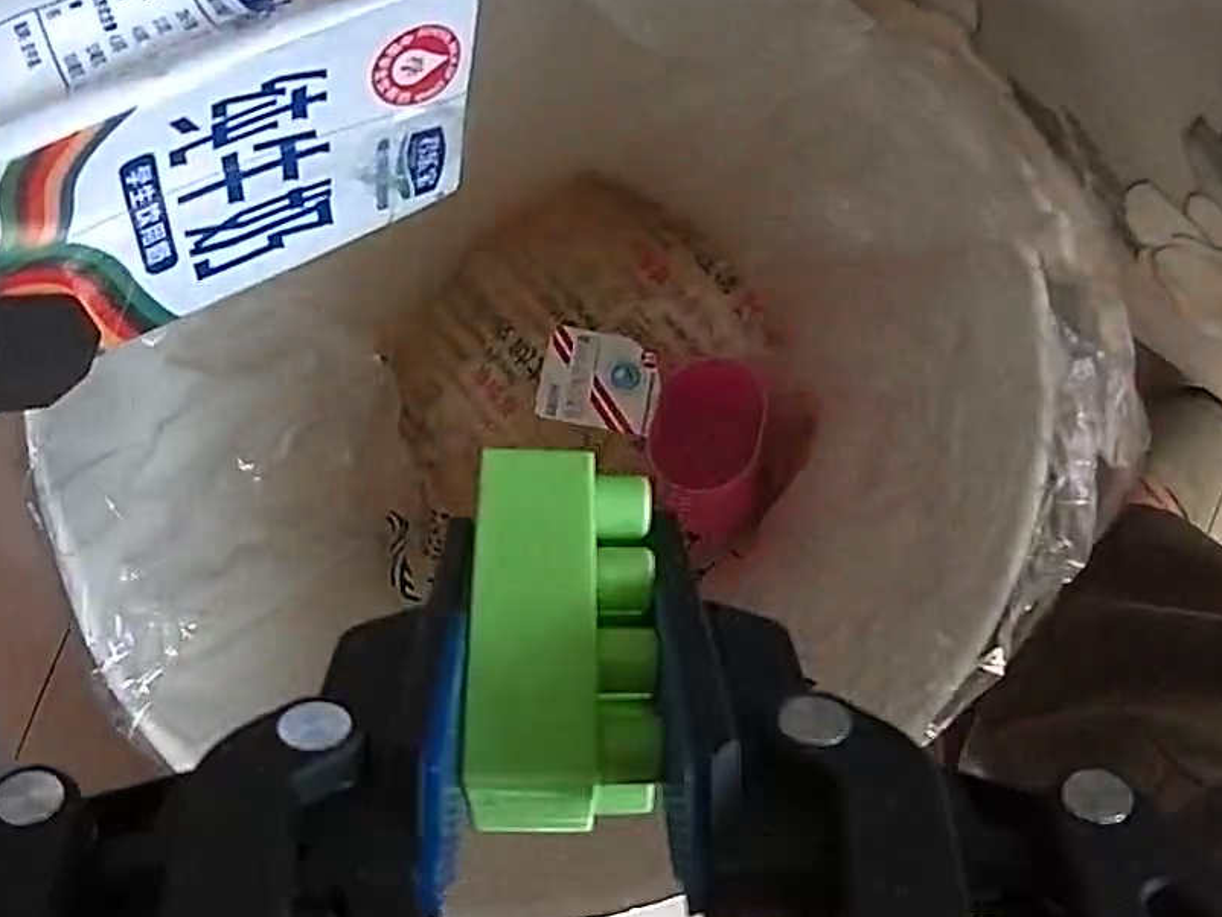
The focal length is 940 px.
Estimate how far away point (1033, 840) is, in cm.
6.4
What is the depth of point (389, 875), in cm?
6.4
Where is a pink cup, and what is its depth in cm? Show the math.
Position in the image: (712, 445)
Opposite edges: (647, 452), (764, 462)
Size in pixels = √((764 - 647)² + (462 - 452)²) = 117 px
True size ≈ 5.2 cm
Depth = focal length × true size / size in pixels = 940 × 5.2 / 117 = 41.8 cm
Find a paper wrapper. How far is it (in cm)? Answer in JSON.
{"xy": [569, 300], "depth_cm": 45.2}
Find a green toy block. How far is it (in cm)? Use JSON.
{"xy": [559, 651], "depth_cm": 9.4}
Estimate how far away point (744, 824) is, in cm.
7.0
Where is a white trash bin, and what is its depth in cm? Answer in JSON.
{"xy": [873, 177], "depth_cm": 21.9}
